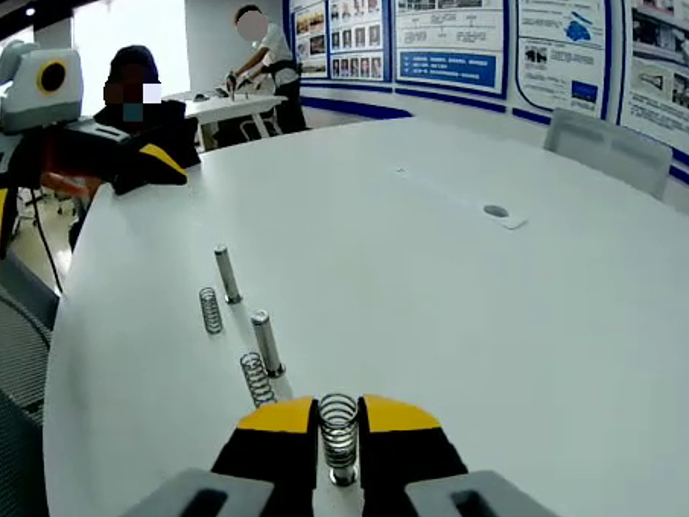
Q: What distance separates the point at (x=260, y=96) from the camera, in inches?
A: 91.7 inches
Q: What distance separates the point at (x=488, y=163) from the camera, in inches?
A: 25.8 inches
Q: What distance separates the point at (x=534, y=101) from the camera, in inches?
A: 66.7 inches
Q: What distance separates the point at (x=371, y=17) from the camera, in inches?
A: 100.5 inches
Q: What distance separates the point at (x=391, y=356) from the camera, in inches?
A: 9.3 inches
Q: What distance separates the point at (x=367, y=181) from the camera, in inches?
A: 21.6 inches
